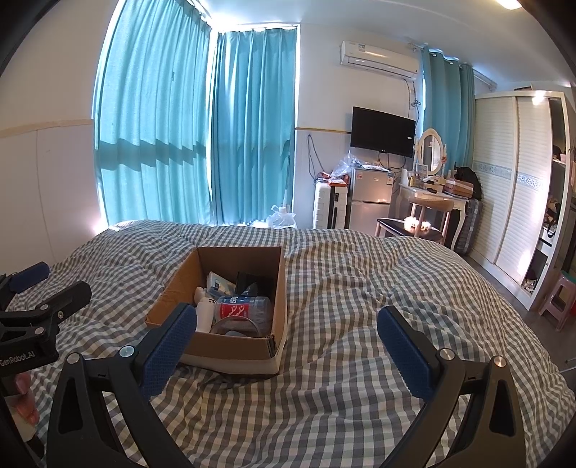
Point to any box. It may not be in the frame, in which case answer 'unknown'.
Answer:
234,347
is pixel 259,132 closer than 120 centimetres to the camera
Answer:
No
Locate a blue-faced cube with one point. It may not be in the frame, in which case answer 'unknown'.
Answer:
unknown
